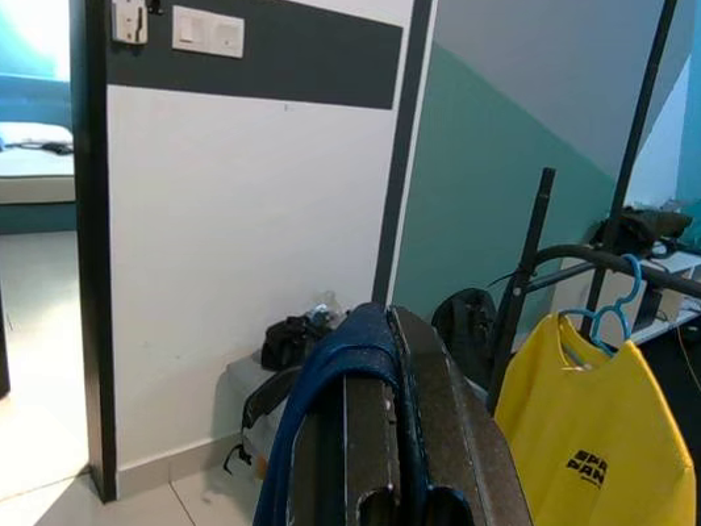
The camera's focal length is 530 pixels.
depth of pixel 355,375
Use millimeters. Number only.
77
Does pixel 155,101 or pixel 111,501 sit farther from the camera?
pixel 111,501
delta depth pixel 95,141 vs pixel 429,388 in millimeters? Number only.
886
